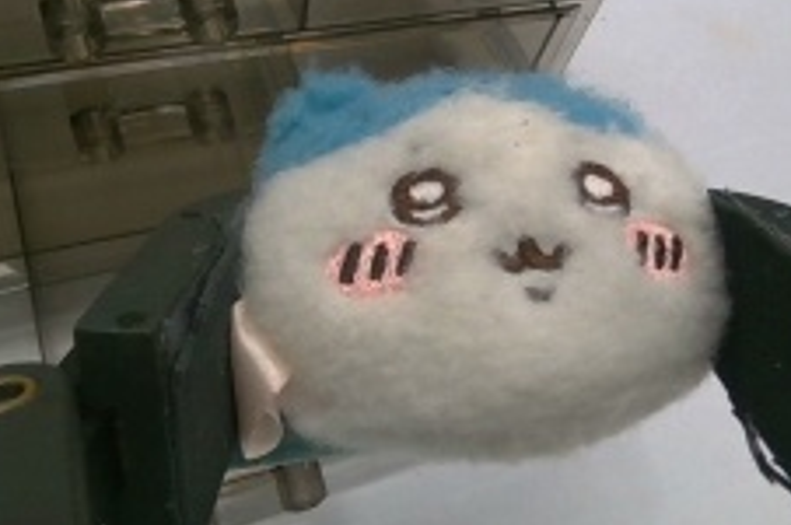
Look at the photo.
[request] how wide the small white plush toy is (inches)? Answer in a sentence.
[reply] I'd say 2.0 inches.
